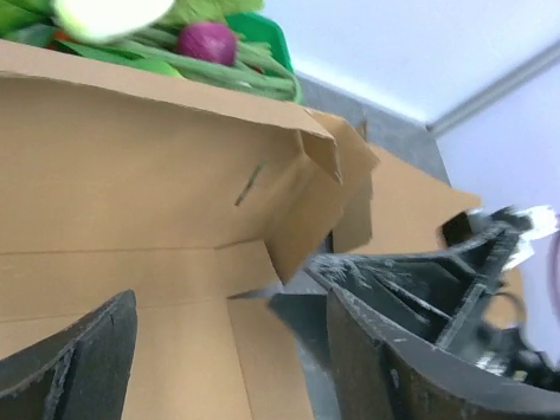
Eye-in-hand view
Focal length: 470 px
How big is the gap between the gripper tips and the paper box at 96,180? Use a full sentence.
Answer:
The paper box at 96,180 is located 24.7 centimetres from the end effector's fingertips.
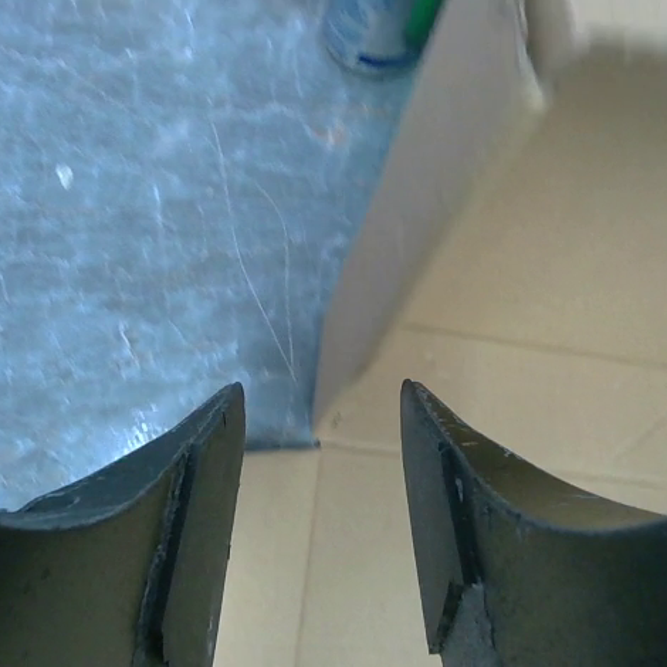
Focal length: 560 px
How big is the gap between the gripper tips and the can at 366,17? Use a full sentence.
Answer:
The can at 366,17 is located 18.5 centimetres from the end effector's fingertips.
